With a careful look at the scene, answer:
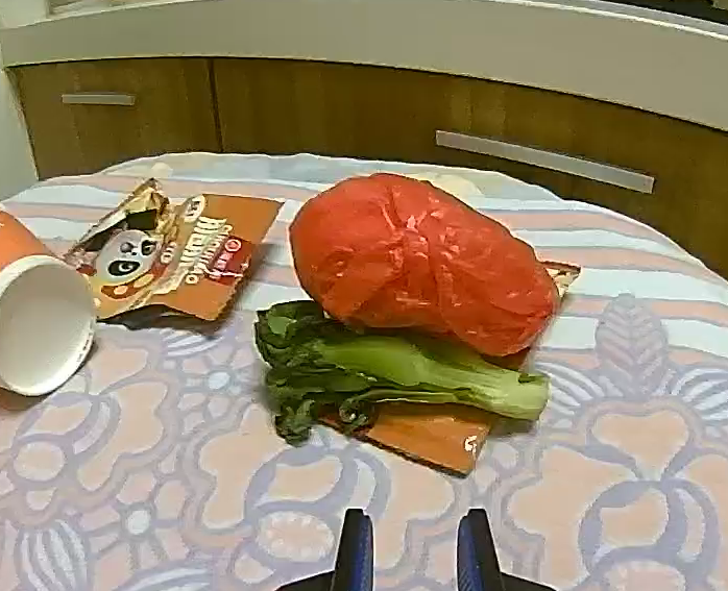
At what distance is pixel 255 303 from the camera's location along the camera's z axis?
274 millimetres

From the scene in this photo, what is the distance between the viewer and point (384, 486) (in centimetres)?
18.9

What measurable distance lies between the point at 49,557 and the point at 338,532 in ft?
0.302

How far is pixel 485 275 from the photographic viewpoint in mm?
183

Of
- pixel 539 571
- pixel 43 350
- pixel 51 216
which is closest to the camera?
pixel 539 571

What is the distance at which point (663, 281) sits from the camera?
0.261m

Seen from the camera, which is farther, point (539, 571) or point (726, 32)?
point (726, 32)

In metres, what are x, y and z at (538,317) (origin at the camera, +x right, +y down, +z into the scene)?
(0.054, 0.006, 0.195)

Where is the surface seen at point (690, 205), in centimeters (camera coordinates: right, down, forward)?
(18.7, -5.7, 33.7)

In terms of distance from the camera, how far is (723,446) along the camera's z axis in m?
0.184

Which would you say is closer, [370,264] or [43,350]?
[370,264]

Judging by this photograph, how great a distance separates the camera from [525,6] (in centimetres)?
33.2

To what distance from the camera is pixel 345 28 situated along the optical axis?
0.411 metres

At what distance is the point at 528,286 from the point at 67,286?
0.552 ft

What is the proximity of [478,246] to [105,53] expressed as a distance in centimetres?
54.7

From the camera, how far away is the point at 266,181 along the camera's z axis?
0.367 metres

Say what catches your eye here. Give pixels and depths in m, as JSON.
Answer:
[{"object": "orange card", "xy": [429, 437], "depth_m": 0.199}, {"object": "crumpled red plastic bag", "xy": [429, 265], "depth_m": 0.183}, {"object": "green vegetable leaf", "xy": [398, 369], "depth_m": 0.196}, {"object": "kitchen counter", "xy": [523, 25], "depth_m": 0.339}, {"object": "snack wrapper", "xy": [177, 265], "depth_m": 0.279}]

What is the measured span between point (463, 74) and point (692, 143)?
14.6 cm
